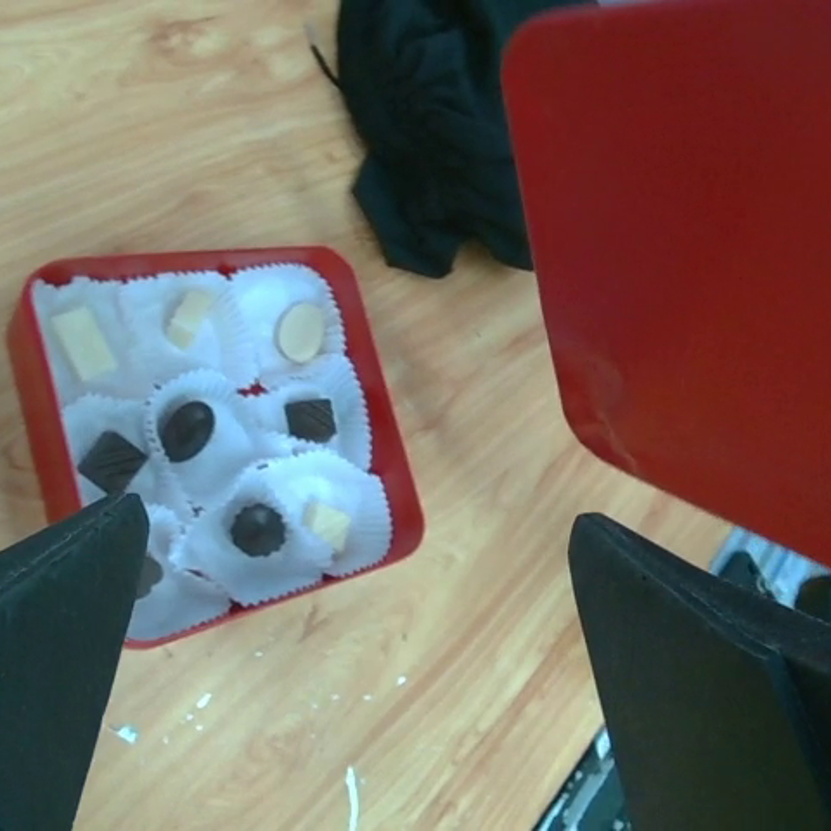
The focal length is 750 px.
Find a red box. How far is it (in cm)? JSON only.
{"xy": [26, 371], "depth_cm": 35.3}
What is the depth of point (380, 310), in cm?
51.5
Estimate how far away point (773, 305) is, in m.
0.218
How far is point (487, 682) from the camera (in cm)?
49.0
